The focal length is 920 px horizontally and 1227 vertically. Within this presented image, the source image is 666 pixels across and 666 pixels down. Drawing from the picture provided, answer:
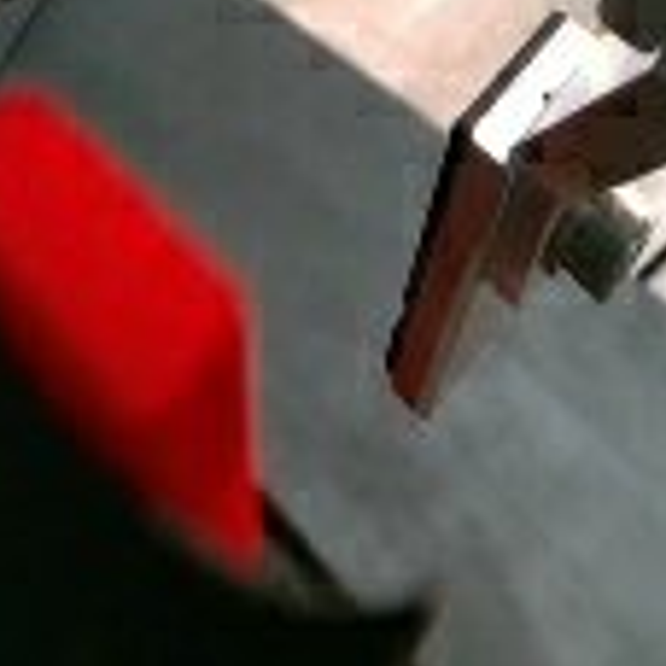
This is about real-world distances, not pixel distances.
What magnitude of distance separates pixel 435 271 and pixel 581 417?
0.290 m

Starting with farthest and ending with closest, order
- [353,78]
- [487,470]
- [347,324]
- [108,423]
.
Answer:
[353,78]
[347,324]
[487,470]
[108,423]

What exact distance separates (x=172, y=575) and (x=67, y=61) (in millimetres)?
411

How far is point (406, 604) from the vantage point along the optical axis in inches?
4.00

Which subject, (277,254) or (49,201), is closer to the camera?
(49,201)

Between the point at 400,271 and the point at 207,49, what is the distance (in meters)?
0.154

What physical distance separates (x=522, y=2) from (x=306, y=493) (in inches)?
12.44

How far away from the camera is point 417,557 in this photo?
0.349 m

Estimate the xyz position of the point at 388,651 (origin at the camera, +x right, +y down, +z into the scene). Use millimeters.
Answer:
(6, 25, 101)

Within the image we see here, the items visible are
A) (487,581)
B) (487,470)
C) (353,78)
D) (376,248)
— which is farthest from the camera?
(353,78)

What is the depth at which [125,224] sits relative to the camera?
122 mm

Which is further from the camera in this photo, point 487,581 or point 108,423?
point 487,581

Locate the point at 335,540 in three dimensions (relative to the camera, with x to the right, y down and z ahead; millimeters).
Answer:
(0, 57, 346)

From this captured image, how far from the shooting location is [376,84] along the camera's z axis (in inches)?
19.79

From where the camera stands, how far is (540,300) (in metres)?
0.432

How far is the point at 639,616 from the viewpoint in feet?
1.154

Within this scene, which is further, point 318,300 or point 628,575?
point 318,300

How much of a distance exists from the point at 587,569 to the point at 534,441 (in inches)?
1.79

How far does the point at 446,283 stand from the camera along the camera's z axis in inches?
4.79

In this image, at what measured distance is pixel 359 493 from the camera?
35.9 cm

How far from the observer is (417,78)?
587 millimetres

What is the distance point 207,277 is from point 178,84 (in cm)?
37.8

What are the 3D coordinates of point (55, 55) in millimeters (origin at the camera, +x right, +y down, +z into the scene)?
(-150, -114, 481)
